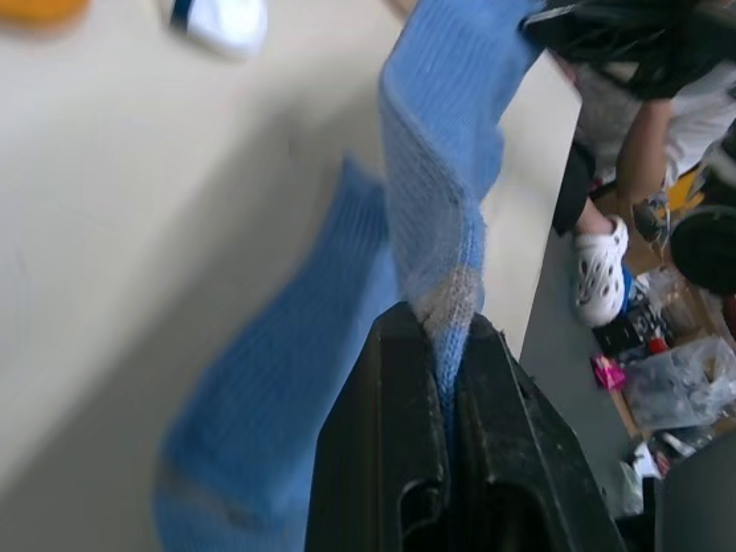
distance camera to the spot at <515, 324>: 32 centimetres
the spot at <405, 330> camera range: 8 centimetres
the spot at <224, 501> distance to camera: 14 centimetres
